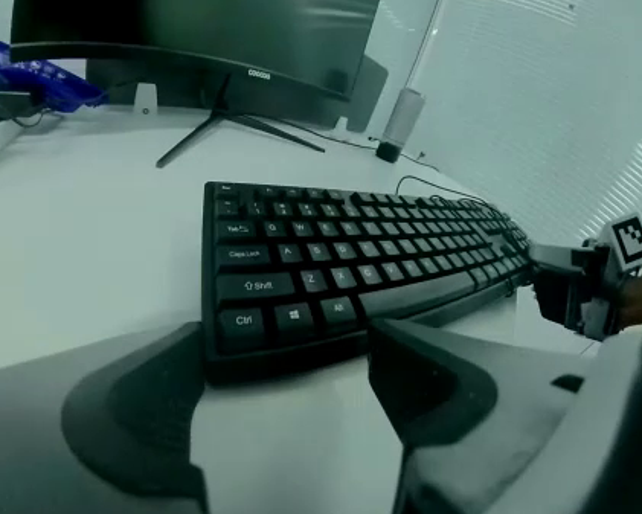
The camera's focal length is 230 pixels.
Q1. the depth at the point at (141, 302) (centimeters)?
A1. 10.9

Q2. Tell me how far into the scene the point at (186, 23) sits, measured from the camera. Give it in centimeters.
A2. 14.4

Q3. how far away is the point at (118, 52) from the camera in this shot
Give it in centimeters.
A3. 11.6

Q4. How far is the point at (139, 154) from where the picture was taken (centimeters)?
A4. 20.1

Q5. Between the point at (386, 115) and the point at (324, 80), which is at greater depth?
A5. point at (386, 115)

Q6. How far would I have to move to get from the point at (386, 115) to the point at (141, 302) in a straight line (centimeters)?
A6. 101.9

